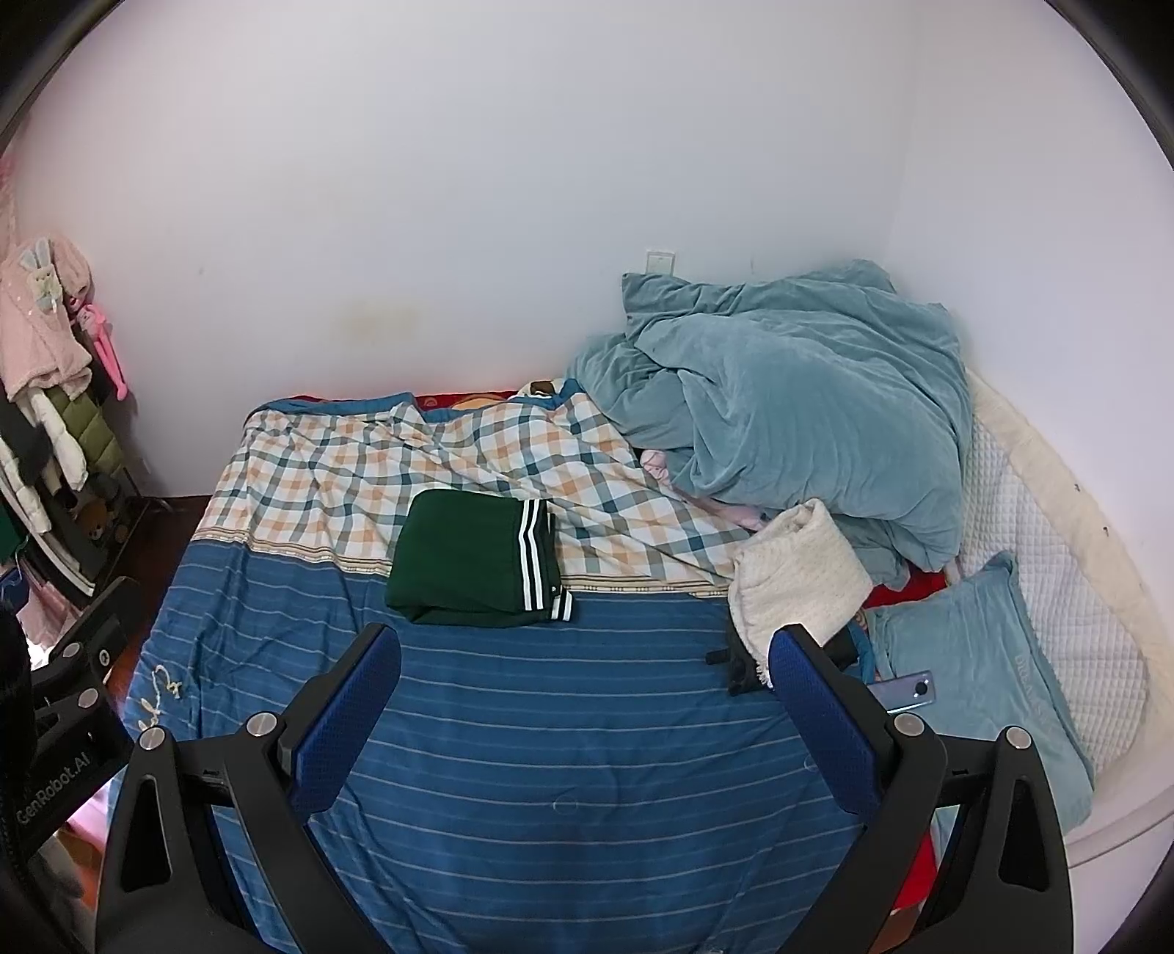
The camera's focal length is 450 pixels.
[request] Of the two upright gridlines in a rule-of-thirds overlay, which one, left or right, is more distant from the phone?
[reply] Left.
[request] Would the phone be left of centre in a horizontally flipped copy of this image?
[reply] Yes.
